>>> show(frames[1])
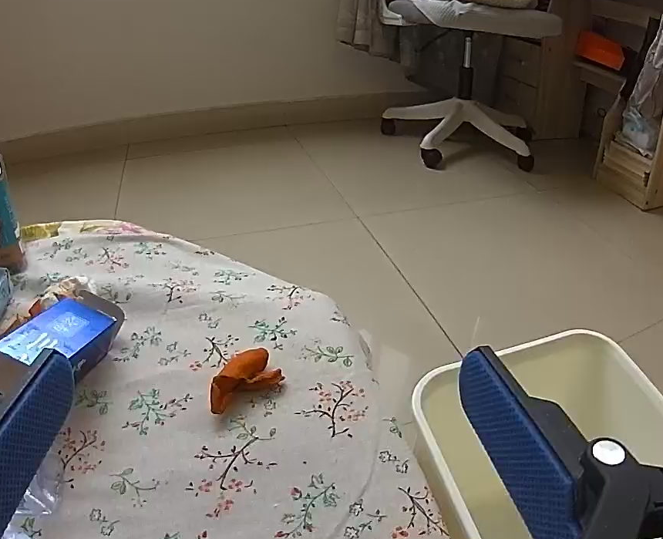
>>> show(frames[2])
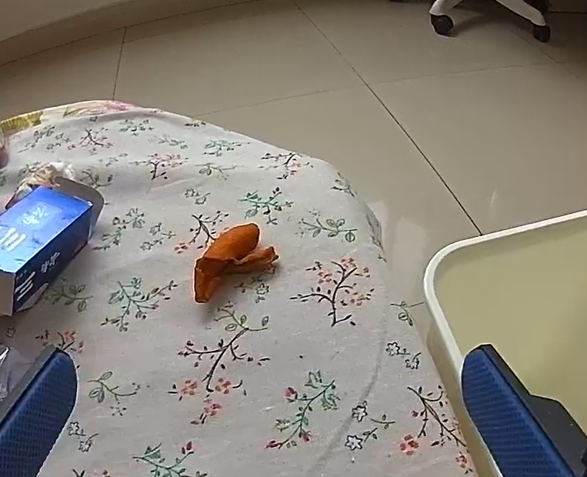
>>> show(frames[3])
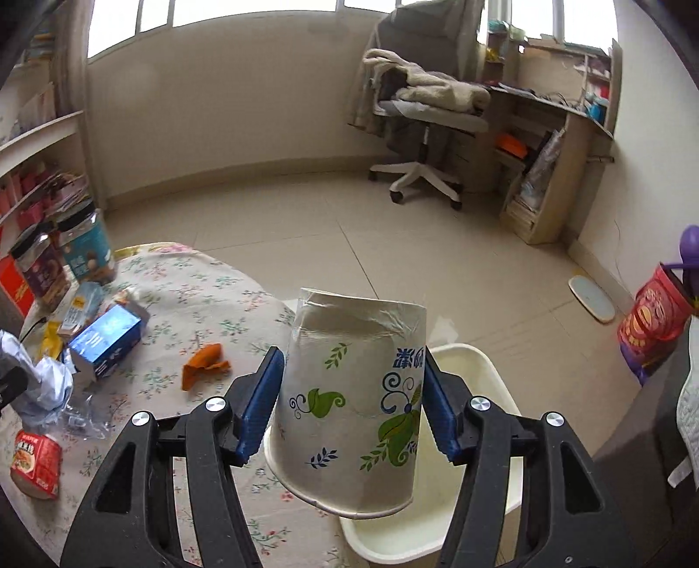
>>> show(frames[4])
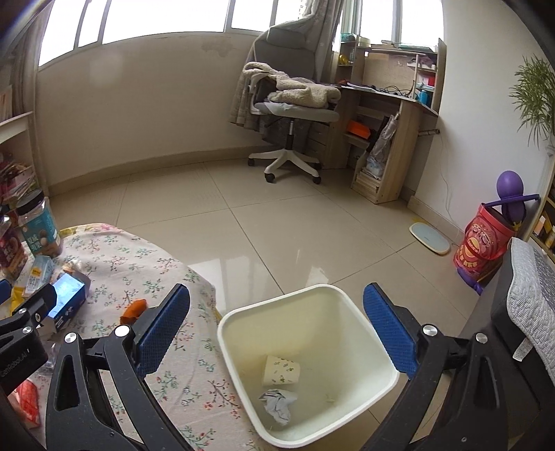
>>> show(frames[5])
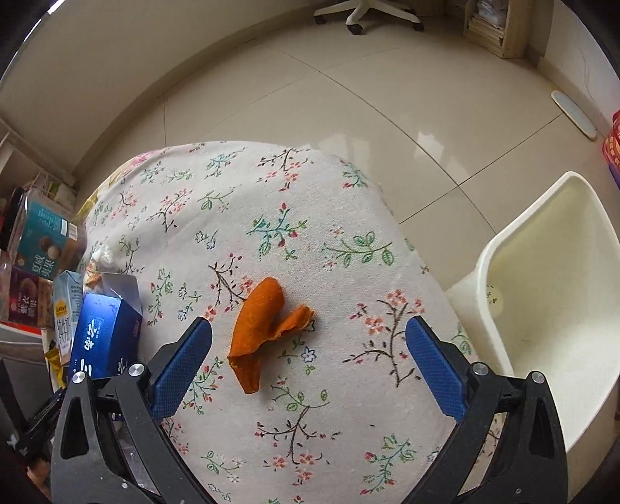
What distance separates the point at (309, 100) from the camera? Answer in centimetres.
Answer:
about 58.6 centimeters
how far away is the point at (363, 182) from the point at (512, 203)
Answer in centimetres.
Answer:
about 44.8 centimeters
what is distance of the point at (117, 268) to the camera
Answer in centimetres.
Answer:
about 19.0 centimeters
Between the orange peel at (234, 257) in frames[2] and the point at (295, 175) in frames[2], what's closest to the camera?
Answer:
the orange peel at (234, 257) in frames[2]
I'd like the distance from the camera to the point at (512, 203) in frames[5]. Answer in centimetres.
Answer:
about 37.1 centimeters
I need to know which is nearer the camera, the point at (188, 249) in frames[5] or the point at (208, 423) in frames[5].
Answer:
the point at (208, 423) in frames[5]
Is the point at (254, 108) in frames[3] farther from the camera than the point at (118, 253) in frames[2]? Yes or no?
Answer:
yes
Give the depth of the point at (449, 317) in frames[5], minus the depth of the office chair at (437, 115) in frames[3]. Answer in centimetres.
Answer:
-80.9 centimeters
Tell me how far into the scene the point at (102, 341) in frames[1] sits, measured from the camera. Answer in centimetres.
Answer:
about 35.8 centimeters
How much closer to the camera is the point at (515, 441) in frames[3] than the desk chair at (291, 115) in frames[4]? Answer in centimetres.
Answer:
101.8 centimeters
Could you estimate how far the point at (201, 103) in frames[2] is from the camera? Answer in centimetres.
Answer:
about 103.8 centimeters
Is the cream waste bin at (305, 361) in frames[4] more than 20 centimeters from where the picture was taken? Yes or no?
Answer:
yes
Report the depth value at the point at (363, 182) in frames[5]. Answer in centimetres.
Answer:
about 17.3 centimeters
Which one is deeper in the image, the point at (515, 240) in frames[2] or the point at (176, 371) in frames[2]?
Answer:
the point at (515, 240) in frames[2]
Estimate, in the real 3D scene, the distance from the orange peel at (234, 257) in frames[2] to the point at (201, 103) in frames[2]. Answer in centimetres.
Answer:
about 80.5 centimeters
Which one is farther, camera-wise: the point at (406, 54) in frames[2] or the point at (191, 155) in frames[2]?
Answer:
the point at (406, 54) in frames[2]
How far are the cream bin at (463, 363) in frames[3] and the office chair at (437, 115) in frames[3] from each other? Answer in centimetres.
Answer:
about 104.5 centimeters
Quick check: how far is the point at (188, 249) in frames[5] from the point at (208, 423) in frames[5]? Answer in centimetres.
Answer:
about 13.8 centimeters
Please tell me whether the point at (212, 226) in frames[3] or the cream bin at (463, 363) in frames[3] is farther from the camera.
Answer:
the point at (212, 226) in frames[3]
